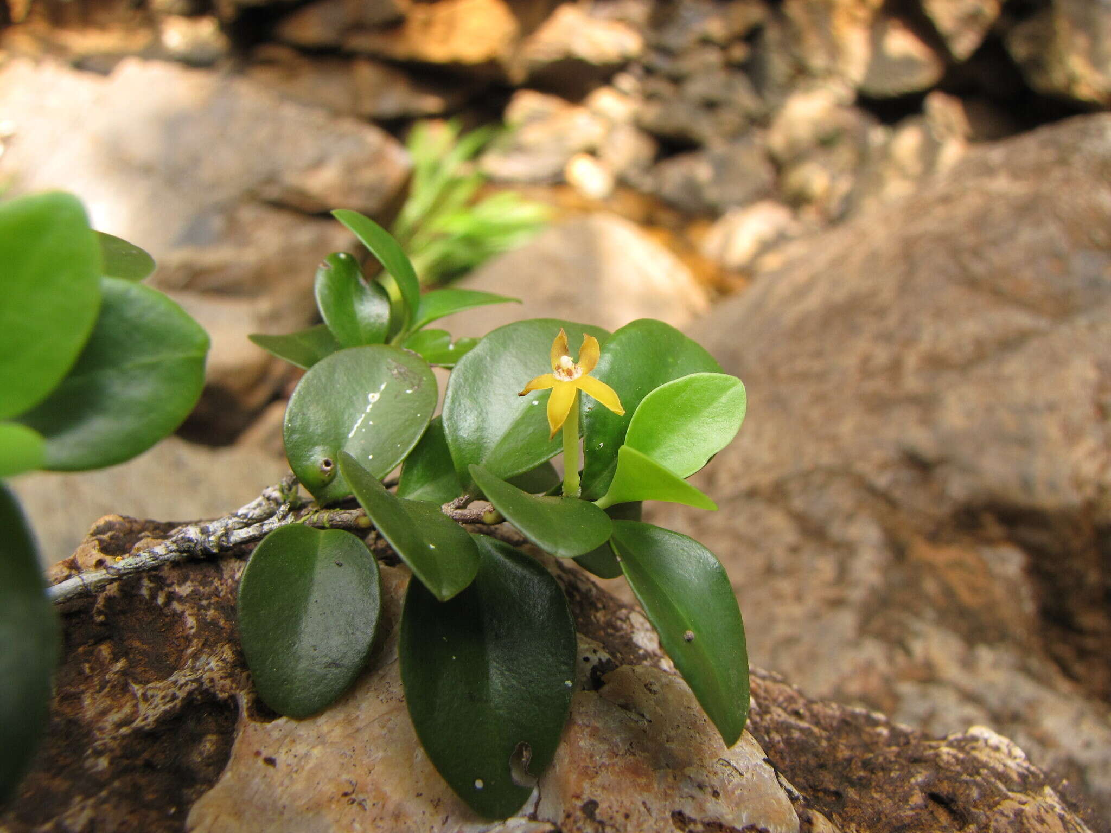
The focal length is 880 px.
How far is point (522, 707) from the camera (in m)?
0.12
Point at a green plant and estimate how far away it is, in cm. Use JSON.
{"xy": [497, 460], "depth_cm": 12.7}
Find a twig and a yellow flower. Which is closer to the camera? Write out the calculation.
Twig: at (240, 534), depth ≈ 13.4 cm
Yellow flower: at (572, 381), depth ≈ 11.2 cm
Depths: 11.2 < 13.4
Closer: yellow flower
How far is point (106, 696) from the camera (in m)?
0.12
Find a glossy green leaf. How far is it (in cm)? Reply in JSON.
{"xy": [490, 675], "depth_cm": 11.6}
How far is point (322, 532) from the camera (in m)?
0.12
